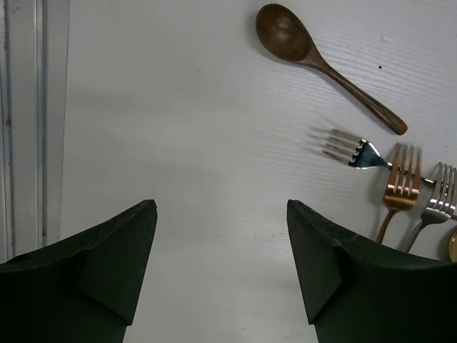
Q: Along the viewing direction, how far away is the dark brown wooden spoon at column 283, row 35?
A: Roughly 20.4 cm from the viewpoint.
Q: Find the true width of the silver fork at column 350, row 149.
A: Roughly 2.6 cm.
